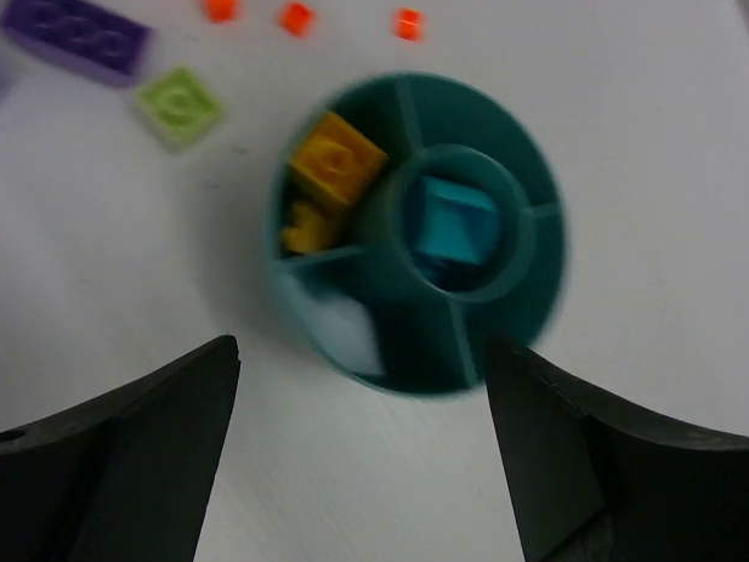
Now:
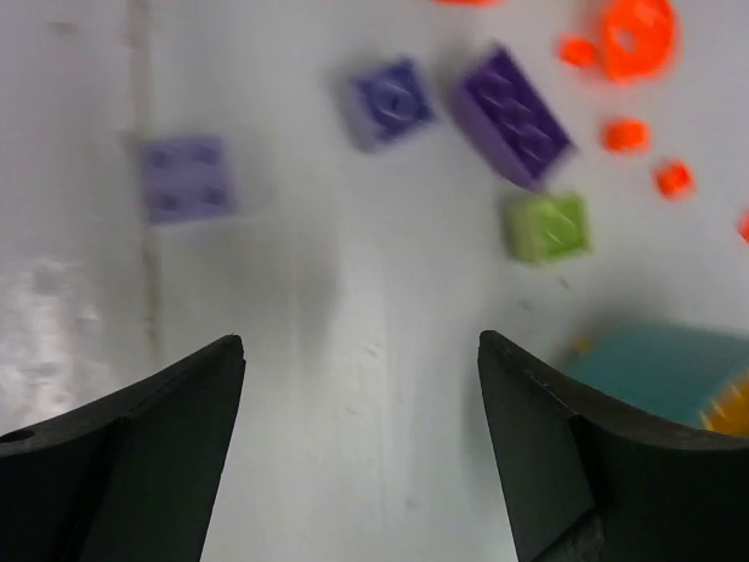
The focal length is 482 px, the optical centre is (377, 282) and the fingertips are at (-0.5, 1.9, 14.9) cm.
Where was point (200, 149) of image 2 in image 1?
out of view
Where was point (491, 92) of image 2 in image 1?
[37, 19]
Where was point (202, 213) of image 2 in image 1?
out of view
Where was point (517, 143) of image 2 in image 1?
[91, 51]
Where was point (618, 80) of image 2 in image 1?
out of view
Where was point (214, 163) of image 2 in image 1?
out of view
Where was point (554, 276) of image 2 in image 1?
[225, 149]
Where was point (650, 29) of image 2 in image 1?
out of view
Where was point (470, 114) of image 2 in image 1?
[35, 46]
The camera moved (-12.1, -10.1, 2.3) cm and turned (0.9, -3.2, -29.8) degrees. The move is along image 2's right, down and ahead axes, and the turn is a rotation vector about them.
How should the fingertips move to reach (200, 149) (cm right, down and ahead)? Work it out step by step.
Same point in image 1: out of view, so can't triangulate
Estimated depth ≈ 18.4 cm
Right of the camera = (x − centre x) × depth ÷ focal length = (200 − 377) × 18.4 ÷ 482 = -6.8 cm
Down from the camera = (y − centre y) × depth ÷ focal length = (149 − 282) × 18.4 ÷ 482 = -5.1 cm
From the fingertips = (right, down, depth) − fingertips = (-6.8, -5.1, 18.4) − (-0.5, 1.9, 14.9) = (-6.3, -7.0, 3.5) cm
Is that point where the fingertips would close? no
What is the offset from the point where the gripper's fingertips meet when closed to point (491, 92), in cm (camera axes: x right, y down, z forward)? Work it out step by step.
Same point in image 1: (37, 19)
Lens distortion: small
Without the rotation = (37, 19) rotated by (-0.9, 3.2, 29.8) degrees = (242, -86)
Parallax in x = 242 − 491 = -249 px
Pixels from centre = 242 − 377 = -135 px
Depth = (focal length × move right − pixels from centre × move ahead) ÷ parallax = (482 × (-12.1) − (-135) × 2.3) ÷ (-249) = (-5832.2 − (-310.5)) ÷ (-249) = -5521.7 ÷ (-249) = 22.2 cm
Right of the camera = (x − centre x) × depth ÷ focal length = (491 − 377) × 22.2 ÷ 482 = 5.3 cm
Down from the camera = (y − centre y) × depth ÷ focal length = (92 − 282) × 22.2 ÷ 482 = -8.8 cm
From the fingertips = (right, down, depth) − fingertips = (5.3, -8.8, 22.2) − (-0.5, 1.9, 14.9) = (5.8, -10.7, 7.3) cm
Is that point where the fingertips would close? no
